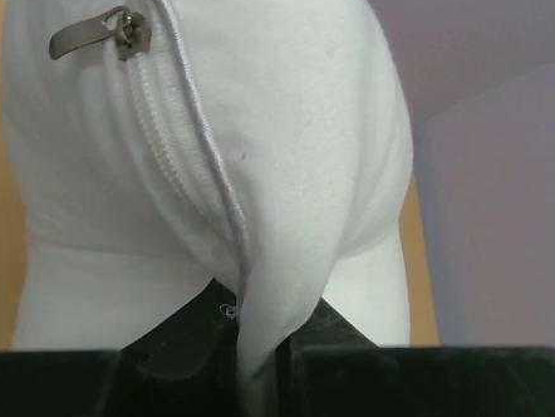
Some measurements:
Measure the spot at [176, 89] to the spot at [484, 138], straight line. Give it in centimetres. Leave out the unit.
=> 84.0
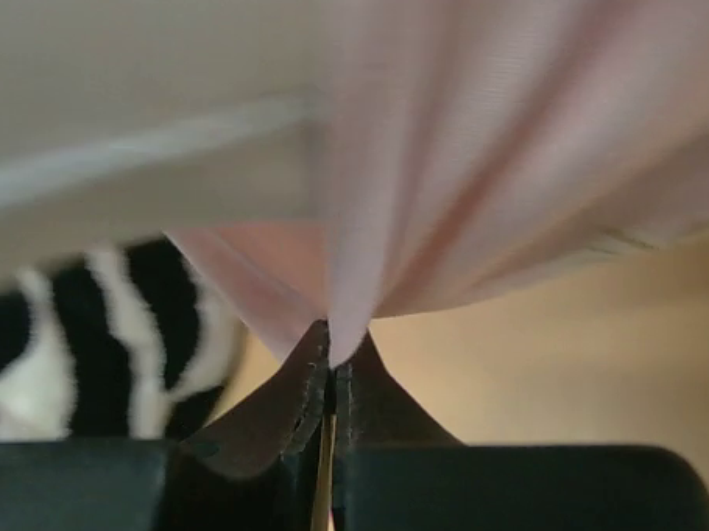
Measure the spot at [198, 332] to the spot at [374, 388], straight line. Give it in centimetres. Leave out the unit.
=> 29.2
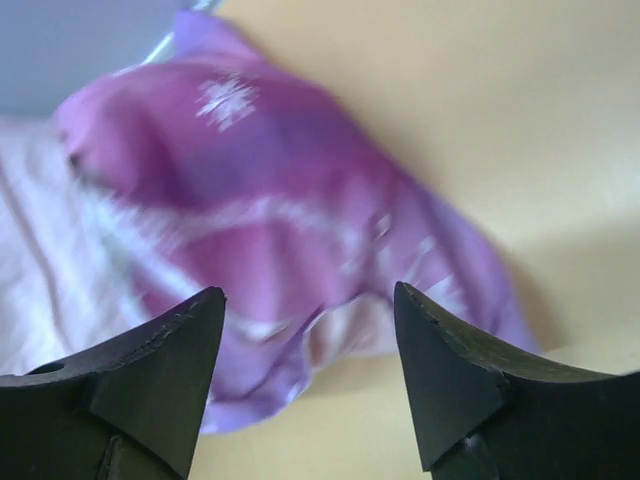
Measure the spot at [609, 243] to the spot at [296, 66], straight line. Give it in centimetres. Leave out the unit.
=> 29.4
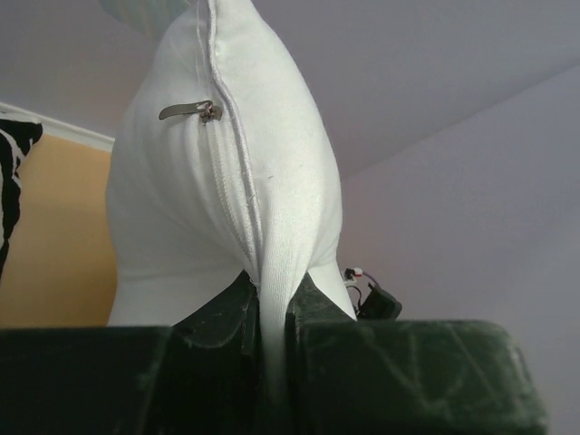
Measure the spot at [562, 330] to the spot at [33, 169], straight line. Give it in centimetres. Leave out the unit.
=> 108.9
